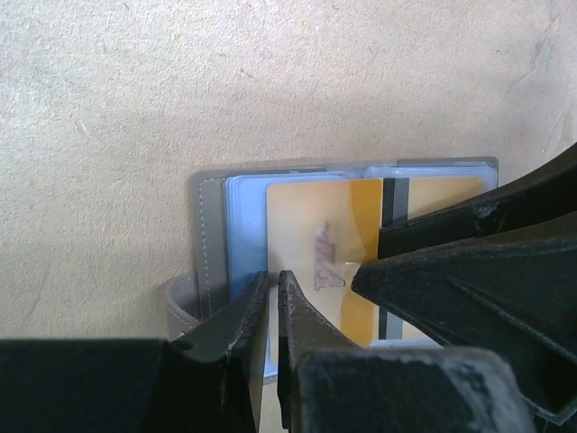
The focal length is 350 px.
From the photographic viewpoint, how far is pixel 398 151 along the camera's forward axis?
17.9cm

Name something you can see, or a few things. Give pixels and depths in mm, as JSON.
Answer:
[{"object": "flat silver-grey hinged card holder", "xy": [209, 225], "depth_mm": 142}]

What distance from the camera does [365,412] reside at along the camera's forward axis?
0.029 meters

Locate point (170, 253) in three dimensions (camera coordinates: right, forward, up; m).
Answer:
(-0.048, 0.139, -0.013)

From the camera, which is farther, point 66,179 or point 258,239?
point 258,239

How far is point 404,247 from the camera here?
0.536ft

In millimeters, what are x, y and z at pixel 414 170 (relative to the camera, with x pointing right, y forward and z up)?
(60, 173, 24)

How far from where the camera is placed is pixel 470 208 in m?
0.149

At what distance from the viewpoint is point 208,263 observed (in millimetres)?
144

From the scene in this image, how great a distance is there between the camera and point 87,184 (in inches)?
4.77

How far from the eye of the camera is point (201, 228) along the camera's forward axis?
0.464 ft

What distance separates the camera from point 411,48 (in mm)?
169

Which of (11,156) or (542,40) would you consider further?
(542,40)

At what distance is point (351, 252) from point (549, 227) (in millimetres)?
77

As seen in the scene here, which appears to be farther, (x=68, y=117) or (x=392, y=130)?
(x=392, y=130)

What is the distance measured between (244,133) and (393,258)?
7.7cm

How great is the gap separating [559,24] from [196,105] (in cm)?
23.0

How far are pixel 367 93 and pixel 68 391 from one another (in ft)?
0.530
